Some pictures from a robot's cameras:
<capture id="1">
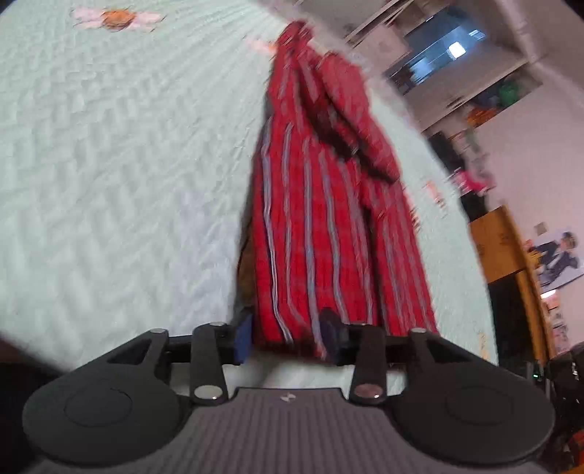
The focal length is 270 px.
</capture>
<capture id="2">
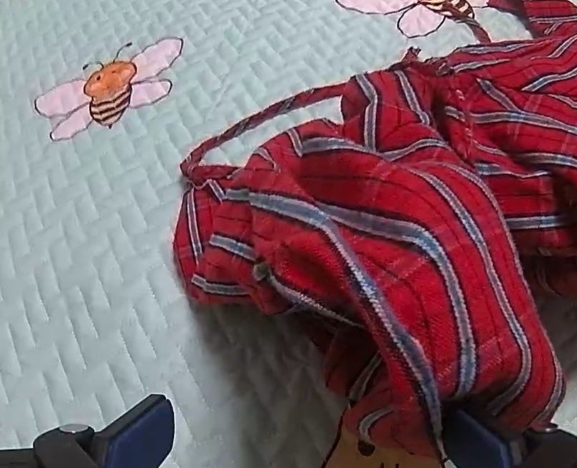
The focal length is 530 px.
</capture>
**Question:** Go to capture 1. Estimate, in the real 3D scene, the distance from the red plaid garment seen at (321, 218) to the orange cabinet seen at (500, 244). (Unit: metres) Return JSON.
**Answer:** {"answer_m": 1.452}

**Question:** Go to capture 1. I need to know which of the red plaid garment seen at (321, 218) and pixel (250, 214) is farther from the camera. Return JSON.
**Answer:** {"answer": "red plaid garment seen at (321, 218)"}

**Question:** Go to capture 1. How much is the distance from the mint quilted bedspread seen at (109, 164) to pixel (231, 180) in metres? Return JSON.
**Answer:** {"answer_m": 0.097}

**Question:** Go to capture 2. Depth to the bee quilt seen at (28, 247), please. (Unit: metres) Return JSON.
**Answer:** {"answer_m": 0.361}

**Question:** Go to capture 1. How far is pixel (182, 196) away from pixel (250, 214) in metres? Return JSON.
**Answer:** {"answer_m": 0.057}

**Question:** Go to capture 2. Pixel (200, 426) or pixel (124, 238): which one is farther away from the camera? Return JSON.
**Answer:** {"answer": "pixel (124, 238)"}

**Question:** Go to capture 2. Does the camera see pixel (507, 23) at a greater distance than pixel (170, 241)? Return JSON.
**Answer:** {"answer": true}

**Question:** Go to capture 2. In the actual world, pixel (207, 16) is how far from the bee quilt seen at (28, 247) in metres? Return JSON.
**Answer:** {"answer_m": 0.284}

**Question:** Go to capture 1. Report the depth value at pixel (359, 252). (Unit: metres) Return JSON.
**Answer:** {"answer_m": 0.268}

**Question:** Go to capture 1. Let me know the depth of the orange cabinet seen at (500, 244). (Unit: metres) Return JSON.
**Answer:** {"answer_m": 1.142}

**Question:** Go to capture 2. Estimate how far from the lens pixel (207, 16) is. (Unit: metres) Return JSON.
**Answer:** {"answer_m": 0.495}

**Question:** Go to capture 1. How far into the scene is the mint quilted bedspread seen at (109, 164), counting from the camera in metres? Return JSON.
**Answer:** {"answer_m": 0.143}

